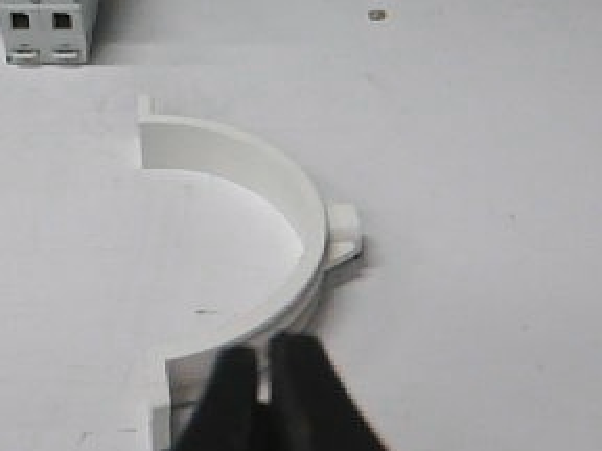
(1) What's the range from the camera to pixel 191,53?
1) 12.4 centimeters
2) 45.0 centimeters
3) 6.5 centimeters
4) 23.6 centimeters
Solution: 2
(2) closest to cam between pixel 404,299 and pixel 7,95?
1) pixel 7,95
2) pixel 404,299
Solution: 2
(3) So how far is pixel 577,149 from pixel 7,95?
1) 23.1 centimeters
2) 38.8 centimeters
3) 65.2 centimeters
Solution: 1
